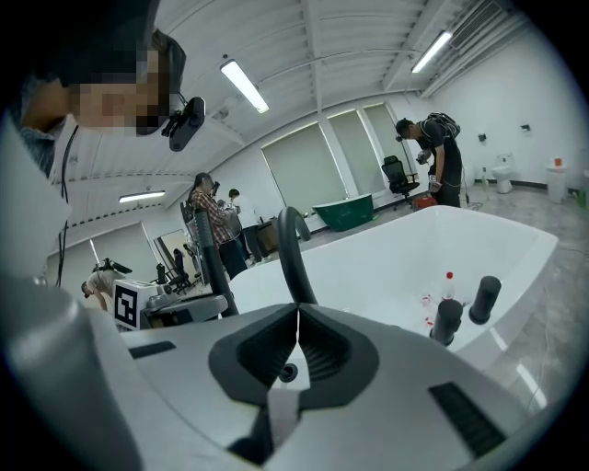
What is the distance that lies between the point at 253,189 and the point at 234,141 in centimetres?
127.5

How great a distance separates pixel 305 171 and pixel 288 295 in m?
3.107

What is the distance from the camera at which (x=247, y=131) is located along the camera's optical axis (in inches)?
106.58

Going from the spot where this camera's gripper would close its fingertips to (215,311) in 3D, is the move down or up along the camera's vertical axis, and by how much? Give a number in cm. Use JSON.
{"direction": "down", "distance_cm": 6.4}

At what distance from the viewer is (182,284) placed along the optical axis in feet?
9.916

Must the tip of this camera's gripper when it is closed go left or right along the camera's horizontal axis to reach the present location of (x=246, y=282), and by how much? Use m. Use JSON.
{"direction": "left", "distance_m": 0.361}

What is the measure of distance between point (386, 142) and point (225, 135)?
3695 millimetres

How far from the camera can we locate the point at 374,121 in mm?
2574

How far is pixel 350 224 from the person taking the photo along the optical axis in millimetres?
2711

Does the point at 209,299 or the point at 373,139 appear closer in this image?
the point at 209,299

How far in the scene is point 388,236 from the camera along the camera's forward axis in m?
0.771

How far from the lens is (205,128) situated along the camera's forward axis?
1950 millimetres

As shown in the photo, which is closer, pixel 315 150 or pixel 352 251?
pixel 352 251

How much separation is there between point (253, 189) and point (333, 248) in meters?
3.175

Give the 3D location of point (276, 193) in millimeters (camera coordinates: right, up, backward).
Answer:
(-512, 1032, -3409)

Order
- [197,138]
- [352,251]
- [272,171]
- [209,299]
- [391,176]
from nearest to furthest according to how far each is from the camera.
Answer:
1. [209,299]
2. [352,251]
3. [197,138]
4. [391,176]
5. [272,171]

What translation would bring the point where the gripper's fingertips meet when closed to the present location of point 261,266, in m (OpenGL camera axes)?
(-0.242, -0.176, -0.850)

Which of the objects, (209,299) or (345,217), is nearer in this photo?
(209,299)

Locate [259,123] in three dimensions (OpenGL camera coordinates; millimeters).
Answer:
(-844, 2544, -2629)

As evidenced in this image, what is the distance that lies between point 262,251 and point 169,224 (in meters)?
3.715

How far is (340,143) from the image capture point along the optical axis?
2917 millimetres

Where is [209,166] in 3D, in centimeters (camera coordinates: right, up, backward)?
(-238.2, 183.9, -319.3)

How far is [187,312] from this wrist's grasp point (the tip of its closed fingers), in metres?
0.171

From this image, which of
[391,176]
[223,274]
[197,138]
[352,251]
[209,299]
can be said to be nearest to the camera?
[209,299]

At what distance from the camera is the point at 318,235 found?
10.502ft

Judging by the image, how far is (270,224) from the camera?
315.4 cm

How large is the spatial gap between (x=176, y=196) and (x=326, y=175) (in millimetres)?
4631
